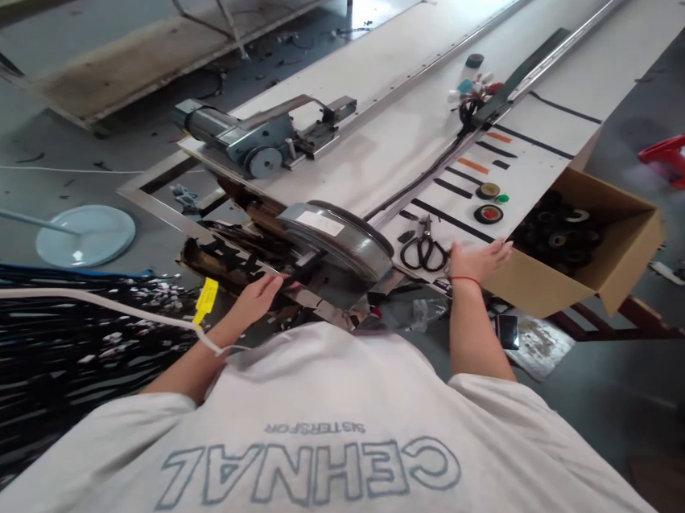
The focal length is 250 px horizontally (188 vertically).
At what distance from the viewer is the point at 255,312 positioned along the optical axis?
419mm

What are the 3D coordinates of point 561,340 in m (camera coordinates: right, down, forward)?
(0.959, 0.487, 1.088)

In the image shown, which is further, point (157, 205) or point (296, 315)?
point (296, 315)

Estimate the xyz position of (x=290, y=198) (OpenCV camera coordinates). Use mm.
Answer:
(-116, -176, 579)

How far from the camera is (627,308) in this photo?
831 millimetres

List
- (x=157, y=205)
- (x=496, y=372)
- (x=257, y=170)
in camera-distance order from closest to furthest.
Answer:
(x=496, y=372), (x=257, y=170), (x=157, y=205)

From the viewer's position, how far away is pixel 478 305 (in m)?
0.41

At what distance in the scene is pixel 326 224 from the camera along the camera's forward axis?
35.5cm

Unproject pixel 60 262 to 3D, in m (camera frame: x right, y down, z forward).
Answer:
(-1.631, 0.041, 1.566)

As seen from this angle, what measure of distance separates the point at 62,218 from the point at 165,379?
190.9cm

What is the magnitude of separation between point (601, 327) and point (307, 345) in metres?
1.21

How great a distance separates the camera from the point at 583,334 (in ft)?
3.48

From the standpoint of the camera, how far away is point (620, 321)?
85.9cm

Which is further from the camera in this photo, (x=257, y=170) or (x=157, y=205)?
(x=157, y=205)

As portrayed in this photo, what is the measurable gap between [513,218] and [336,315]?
19.33 inches

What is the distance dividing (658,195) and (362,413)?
264.9 cm

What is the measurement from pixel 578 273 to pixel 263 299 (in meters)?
0.96

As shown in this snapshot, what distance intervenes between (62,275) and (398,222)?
1236mm

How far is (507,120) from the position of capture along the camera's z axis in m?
0.66

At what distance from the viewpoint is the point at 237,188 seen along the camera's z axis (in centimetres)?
78.5

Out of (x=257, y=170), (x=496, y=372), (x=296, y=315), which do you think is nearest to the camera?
(x=496, y=372)

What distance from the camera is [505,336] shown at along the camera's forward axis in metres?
1.04
